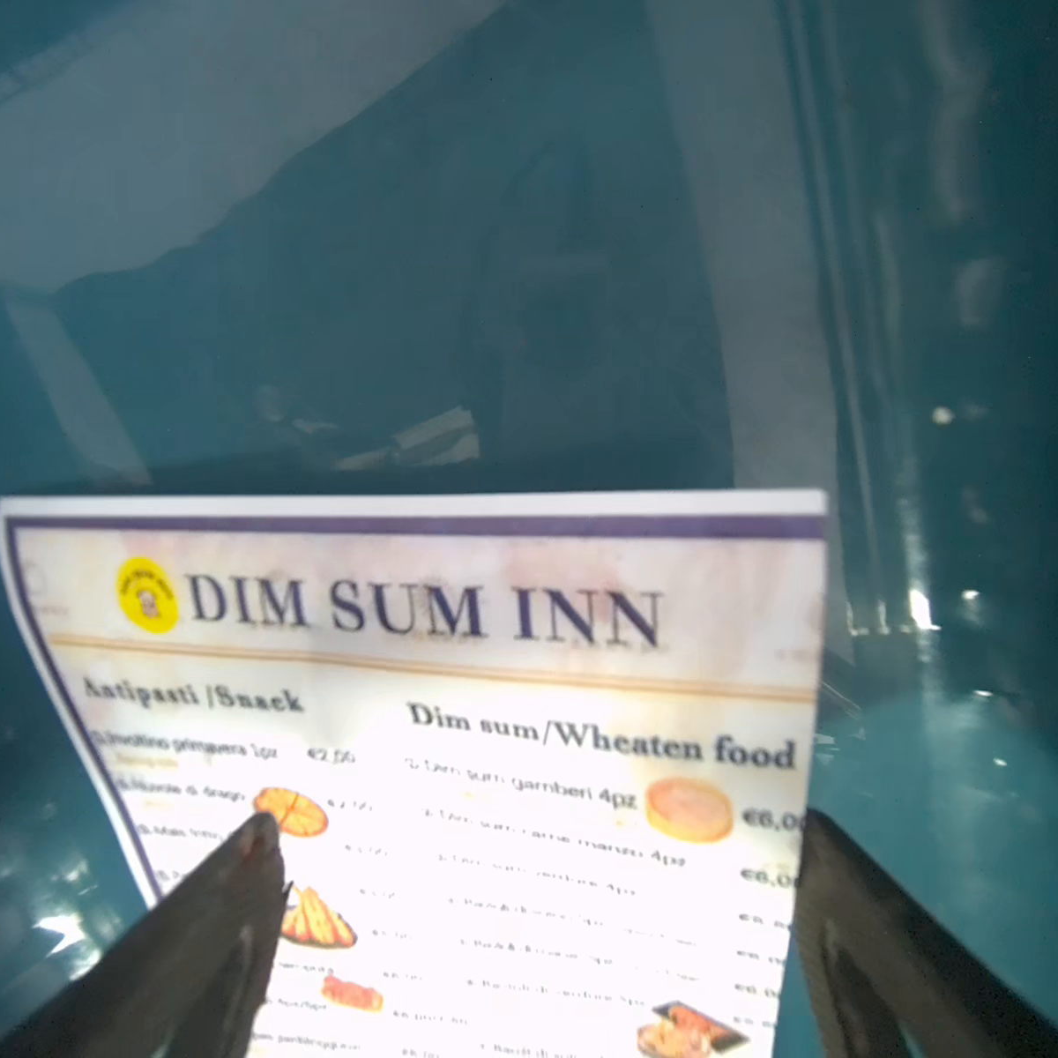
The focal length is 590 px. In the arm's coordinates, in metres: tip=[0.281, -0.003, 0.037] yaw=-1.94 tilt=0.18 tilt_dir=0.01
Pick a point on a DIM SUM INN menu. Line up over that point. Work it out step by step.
DIM SUM INN menu: at (501, 692)
Where the gripper would land: (540, 786)
Offset right in the picture ≈ -0.008 m
Offset up in the picture ≈ 0.017 m
Picture right, in the arm's axes = (cos(yaw), sin(yaw)) = (cos(-1.94), sin(-1.94)) = (-0.361, -0.933)
Picture up, in the arm's axes = (-sin(yaw), cos(yaw)) = (0.933, -0.361)
Move = offset right × picture right + offset up × picture up = -0.008 × (-0.361, -0.933) + 0.017 × (0.933, -0.361) = (0.019, 0.001) m
New position = tip + move = (0.281, -0.003) + (0.019, 0.001) = (0.300, -0.002) m
Distance to move = √(0.019² + 0.001²) = 0.019 m
Already lined up (within 0.02 m)? 0.019 < 0.02, so yes
